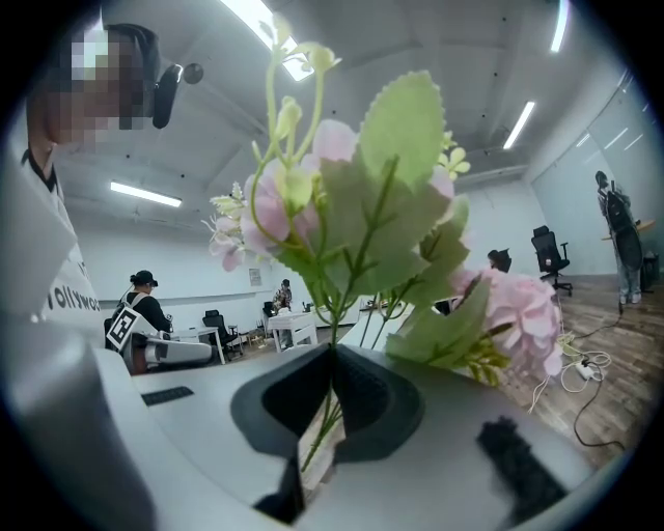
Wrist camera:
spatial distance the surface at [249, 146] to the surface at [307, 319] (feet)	9.2
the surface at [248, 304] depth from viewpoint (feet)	14.5
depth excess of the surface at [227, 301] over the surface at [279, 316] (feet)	3.5
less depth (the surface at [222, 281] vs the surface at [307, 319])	surface at [307, 319]
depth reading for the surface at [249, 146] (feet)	6.6
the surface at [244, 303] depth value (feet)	14.1
